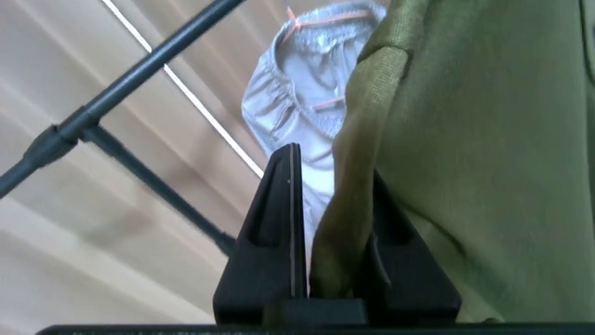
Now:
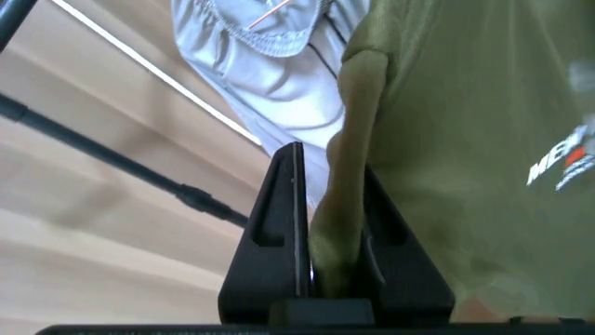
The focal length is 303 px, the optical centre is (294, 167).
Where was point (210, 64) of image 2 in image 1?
[268, 129]
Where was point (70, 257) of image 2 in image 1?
[84, 274]
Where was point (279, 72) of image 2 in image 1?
[326, 147]
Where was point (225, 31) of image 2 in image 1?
[293, 107]
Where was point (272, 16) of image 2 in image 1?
[335, 102]
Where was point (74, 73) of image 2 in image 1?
[145, 109]
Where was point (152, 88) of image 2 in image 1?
[206, 136]
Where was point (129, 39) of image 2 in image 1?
[198, 90]
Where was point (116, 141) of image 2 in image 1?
[161, 174]
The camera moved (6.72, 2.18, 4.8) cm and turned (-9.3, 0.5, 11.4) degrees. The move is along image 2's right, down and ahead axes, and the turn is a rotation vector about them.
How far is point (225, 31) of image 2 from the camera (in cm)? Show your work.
Same point in image 1: (293, 107)
Lens distortion: small
With the camera's turn undone = (293, 107) rotated by (9.3, -0.5, -11.4) degrees = (273, 56)
Disparity in x = 273 - 225 = 48 px
Pixels from centre = 273 - 294 = -21 px
Depth = (focal length * move right - pixels from centre * move ahead) / disparity = (303 * 6.72 - (-21) * 4.8) / 48 = (2036.16 - (-100.8)) / 48 = 2136.96 / 48 = 44.5 cm
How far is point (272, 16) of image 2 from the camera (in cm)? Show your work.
Same point in image 1: (335, 102)
Lens distortion: small
With the camera's turn undone = (335, 102) rotated by (9.3, -0.5, -11.4) degrees = (315, 42)
Disparity in x = 315 - 272 = 43 px
Pixels from centre = 315 - 294 = 21 px
Depth = (focal length * move right - pixels from centre * move ahead) / disparity = (303 * 6.72 - 21 * 4.8) / 43 = (2036.16 - 100.8) / 43 = 1935.36 / 43 = 45.0 cm
